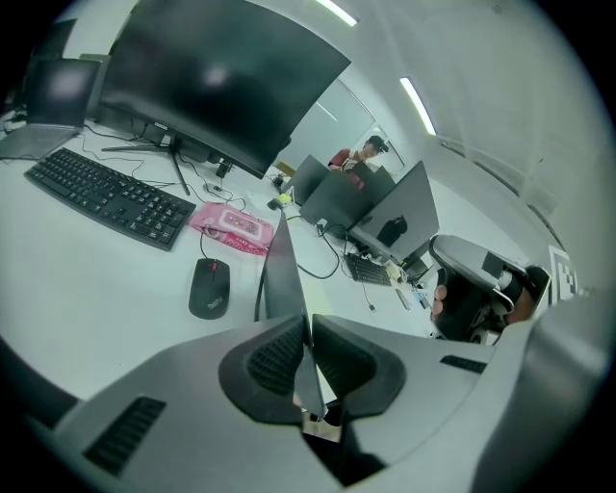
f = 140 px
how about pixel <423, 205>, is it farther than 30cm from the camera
yes
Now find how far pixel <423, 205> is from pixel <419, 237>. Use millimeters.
285mm
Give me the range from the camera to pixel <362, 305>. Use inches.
18.2in
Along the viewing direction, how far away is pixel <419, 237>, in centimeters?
75.3cm
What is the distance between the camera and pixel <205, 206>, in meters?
0.279m
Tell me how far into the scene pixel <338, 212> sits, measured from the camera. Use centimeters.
63.4cm
